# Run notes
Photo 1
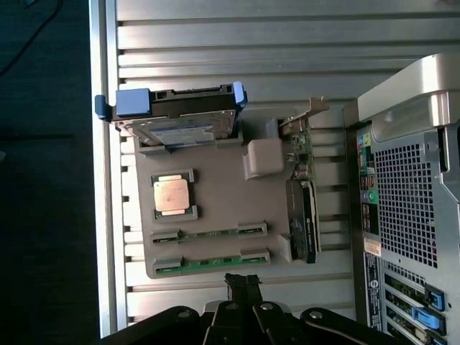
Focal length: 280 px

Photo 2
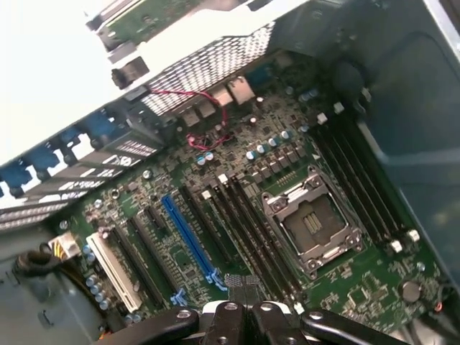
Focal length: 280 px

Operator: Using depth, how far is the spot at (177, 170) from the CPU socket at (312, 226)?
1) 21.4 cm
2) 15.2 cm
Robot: 2
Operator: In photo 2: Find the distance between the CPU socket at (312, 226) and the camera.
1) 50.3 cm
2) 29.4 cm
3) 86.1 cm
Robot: 2
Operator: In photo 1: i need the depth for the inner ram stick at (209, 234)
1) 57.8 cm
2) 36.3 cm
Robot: 2
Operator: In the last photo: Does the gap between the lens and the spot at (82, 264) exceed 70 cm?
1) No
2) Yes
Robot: 1
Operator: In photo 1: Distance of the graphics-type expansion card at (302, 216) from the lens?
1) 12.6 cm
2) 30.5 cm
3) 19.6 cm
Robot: 2
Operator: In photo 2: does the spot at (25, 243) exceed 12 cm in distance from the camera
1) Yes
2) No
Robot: 1
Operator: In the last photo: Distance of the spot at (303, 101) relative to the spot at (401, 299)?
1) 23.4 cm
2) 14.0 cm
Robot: 1
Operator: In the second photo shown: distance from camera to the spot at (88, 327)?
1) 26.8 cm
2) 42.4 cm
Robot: 1
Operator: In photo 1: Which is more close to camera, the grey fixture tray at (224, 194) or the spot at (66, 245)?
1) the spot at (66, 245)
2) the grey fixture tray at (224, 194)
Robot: 2
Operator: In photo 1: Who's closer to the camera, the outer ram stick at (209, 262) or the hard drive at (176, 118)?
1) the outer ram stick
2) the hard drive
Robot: 2
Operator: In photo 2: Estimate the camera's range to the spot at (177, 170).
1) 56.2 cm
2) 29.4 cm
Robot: 2
